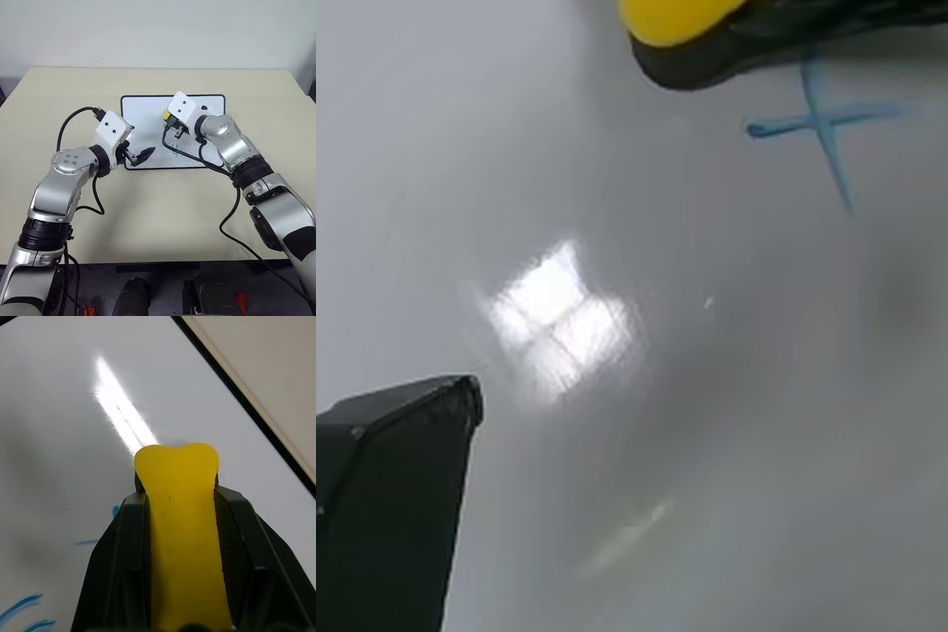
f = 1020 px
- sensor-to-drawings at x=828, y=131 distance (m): 0.189
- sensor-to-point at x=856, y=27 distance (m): 0.170
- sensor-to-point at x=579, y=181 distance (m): 0.177
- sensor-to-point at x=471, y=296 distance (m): 0.168
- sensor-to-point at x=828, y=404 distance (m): 0.174
